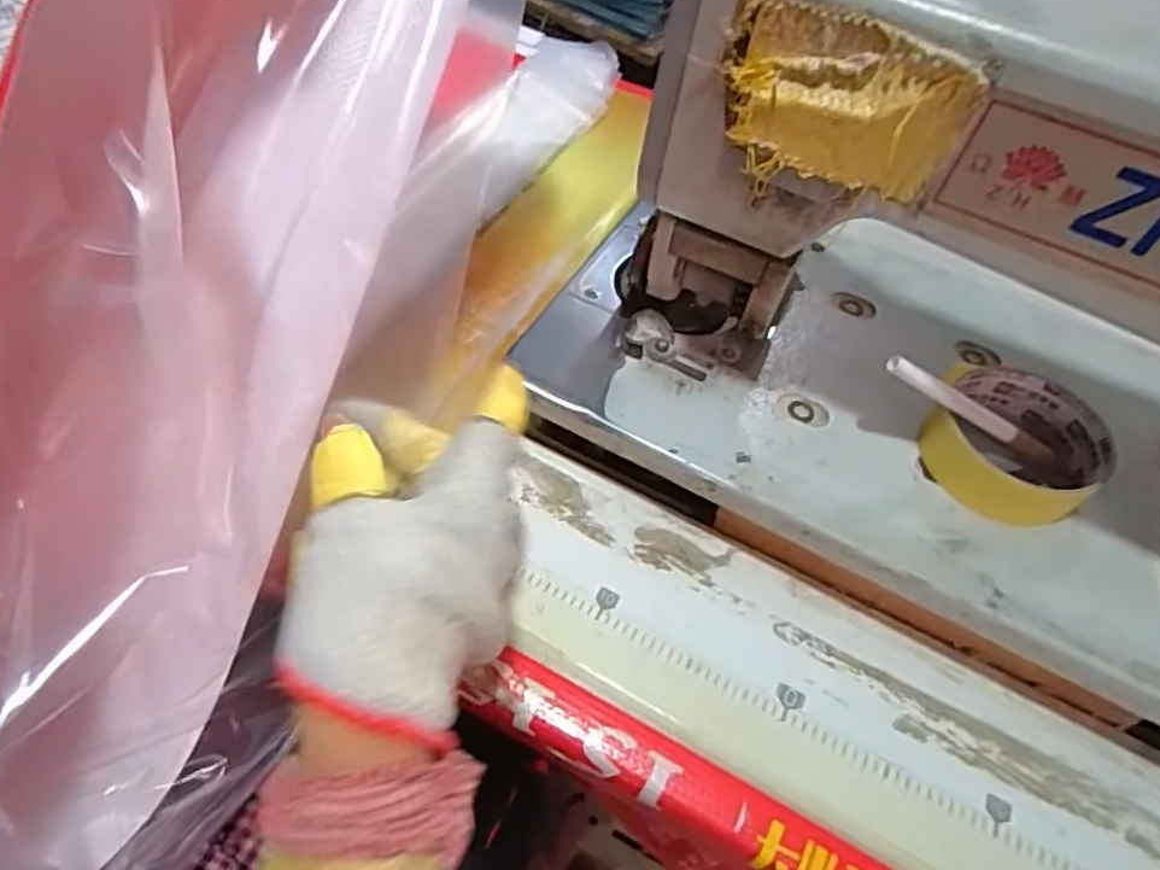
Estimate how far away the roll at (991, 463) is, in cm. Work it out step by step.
Edges: (935, 406), (1099, 488)
Actual size ≈ 9.5 cm
Apparent size = √((1099 - 935)² + (488 - 406)²) = 183 px
Focal length ≈ 730 px
Distance = focal length × actual size / apparent size = 730 × 9.5 / 183 = 37.9 cm
